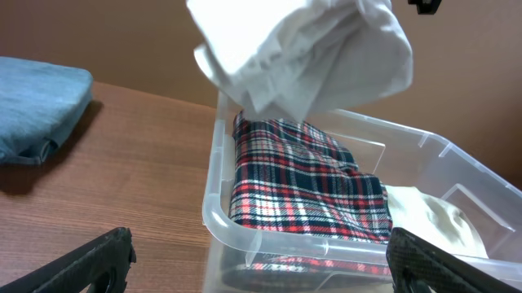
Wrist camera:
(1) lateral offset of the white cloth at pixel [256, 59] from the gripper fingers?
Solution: left 0.4 cm
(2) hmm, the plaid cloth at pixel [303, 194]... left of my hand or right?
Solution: right
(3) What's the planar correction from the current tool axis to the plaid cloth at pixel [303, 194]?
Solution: right 3.9 cm; down 7.6 cm
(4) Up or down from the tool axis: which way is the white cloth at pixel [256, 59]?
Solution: up
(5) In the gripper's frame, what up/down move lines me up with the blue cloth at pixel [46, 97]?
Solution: down 2.6 cm
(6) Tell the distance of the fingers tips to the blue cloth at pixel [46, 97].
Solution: approx. 41.8 cm
